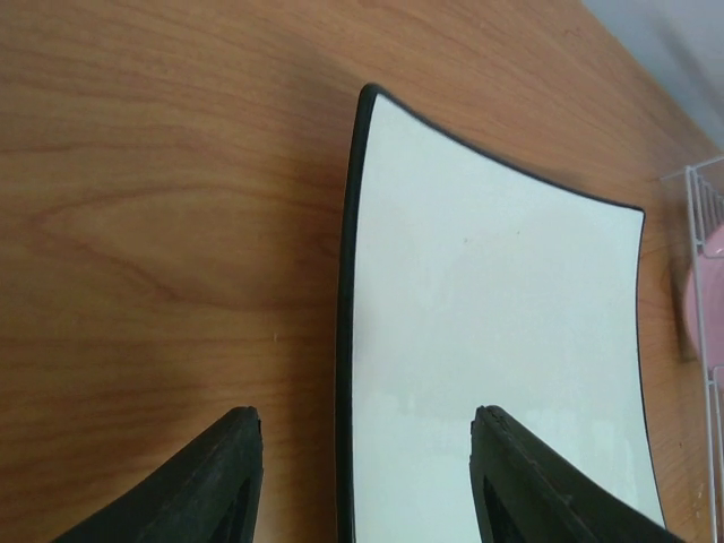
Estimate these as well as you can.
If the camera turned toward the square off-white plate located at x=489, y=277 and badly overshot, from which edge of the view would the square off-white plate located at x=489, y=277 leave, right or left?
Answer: Left
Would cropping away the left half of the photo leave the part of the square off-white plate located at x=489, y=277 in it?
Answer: Yes
